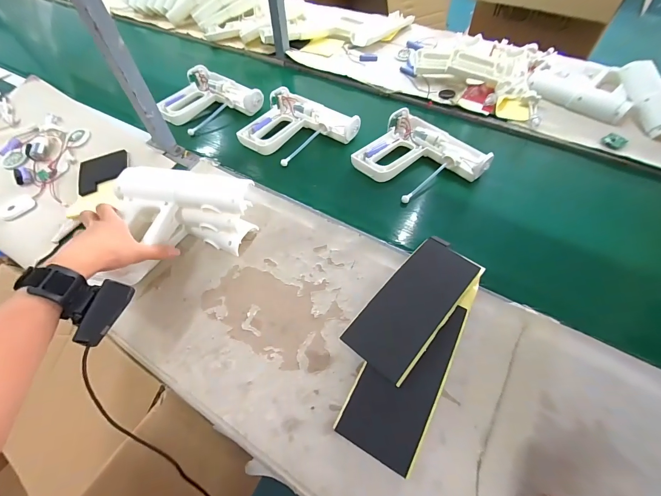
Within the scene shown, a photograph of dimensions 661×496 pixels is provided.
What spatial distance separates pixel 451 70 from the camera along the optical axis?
0.72 meters

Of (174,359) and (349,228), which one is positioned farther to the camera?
(349,228)

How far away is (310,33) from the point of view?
899mm

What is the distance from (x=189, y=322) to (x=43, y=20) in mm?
2435

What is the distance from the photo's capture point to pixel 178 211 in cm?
48.8

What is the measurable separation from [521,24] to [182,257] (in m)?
1.46

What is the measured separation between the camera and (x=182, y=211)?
485mm

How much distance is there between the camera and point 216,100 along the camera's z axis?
0.76m

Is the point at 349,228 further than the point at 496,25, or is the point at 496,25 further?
the point at 496,25

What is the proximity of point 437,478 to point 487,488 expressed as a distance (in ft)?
0.18

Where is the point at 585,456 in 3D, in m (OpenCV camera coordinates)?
(0.287, 0.235, 0.345)

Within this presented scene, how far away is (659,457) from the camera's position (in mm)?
335

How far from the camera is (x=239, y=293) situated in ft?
1.55

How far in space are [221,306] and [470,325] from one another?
0.36 meters

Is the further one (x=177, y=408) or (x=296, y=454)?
(x=177, y=408)

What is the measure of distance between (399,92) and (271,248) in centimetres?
51.7

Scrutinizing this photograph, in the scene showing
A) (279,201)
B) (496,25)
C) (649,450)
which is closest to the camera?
(649,450)

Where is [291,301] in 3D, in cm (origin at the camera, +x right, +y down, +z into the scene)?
(-5.9, 8.1, 46.3)

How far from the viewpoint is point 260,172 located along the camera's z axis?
0.63 m

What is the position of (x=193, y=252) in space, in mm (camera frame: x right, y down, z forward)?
(-231, 8, 515)

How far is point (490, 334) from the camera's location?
1.367 ft

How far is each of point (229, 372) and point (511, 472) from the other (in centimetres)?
35.6

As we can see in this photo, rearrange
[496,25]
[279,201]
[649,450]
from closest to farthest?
1. [649,450]
2. [279,201]
3. [496,25]
